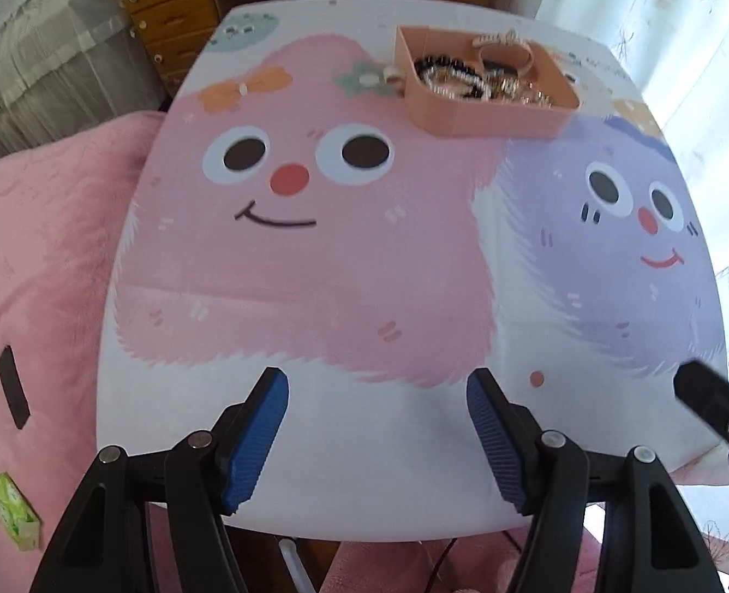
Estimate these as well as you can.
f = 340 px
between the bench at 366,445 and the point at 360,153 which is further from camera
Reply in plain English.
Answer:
The point at 360,153.
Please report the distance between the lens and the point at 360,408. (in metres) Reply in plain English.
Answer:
Close to 0.220 m.
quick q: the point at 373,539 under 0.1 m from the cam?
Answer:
No.
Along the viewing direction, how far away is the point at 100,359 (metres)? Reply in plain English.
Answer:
Depth: 0.227 m.
